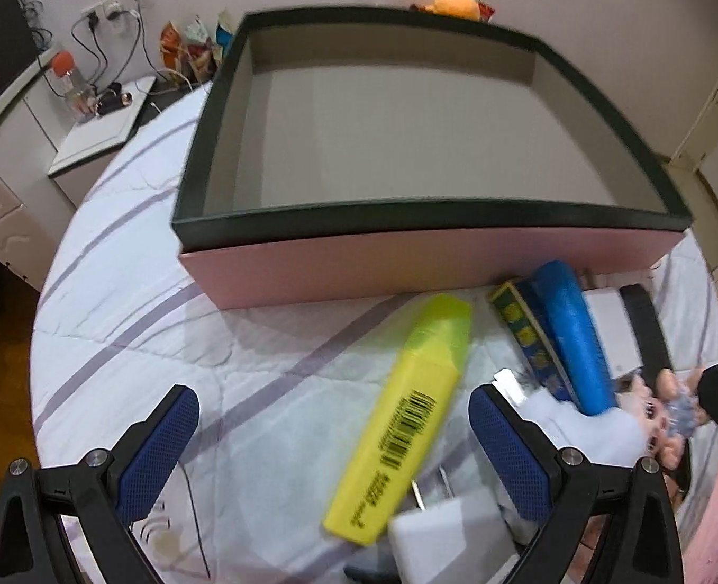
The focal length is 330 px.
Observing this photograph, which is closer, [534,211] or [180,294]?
[534,211]

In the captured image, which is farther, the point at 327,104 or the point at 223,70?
the point at 327,104

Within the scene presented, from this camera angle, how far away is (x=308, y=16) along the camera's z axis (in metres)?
0.20

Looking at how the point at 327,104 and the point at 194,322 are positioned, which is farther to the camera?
the point at 327,104

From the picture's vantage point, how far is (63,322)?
0.12 m

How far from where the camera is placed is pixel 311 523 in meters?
0.10

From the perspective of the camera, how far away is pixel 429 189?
17.3cm

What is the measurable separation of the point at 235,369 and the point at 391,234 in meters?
0.08

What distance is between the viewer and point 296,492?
105 mm

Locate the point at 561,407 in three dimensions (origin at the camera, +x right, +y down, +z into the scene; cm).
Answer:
(7.6, 4.2, 9.9)

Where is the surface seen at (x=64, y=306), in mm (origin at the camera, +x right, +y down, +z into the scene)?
(-163, 8, 126)

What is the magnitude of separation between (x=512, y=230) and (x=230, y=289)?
0.11m

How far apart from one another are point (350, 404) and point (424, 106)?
0.21 metres

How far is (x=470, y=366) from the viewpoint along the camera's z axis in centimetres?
13.4

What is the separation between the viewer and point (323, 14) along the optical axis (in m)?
0.20

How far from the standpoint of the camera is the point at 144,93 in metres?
0.69

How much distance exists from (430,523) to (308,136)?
20.8 cm
